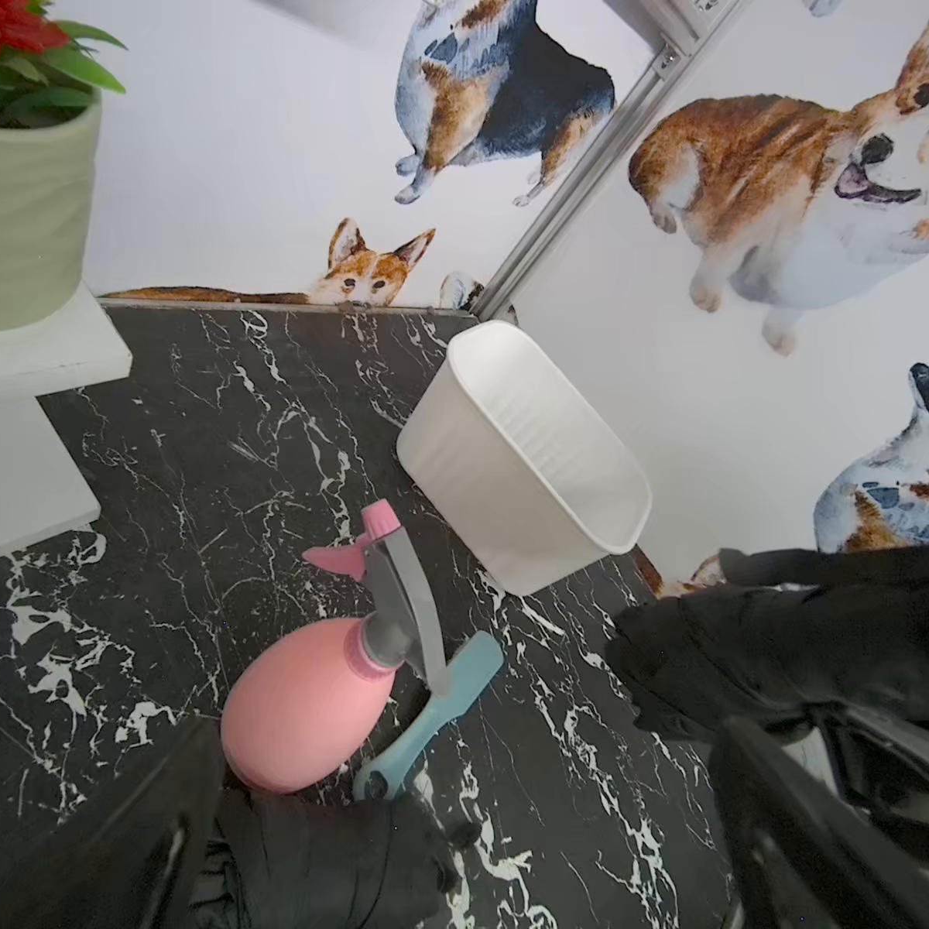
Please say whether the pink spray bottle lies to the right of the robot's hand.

No

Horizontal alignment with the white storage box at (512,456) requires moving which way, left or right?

Right

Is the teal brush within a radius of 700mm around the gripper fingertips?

Yes

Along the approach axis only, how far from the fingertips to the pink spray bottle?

Roughly 125mm

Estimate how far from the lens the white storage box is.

Roughly 443mm

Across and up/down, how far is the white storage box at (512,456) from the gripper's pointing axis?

Right 38mm; down 114mm

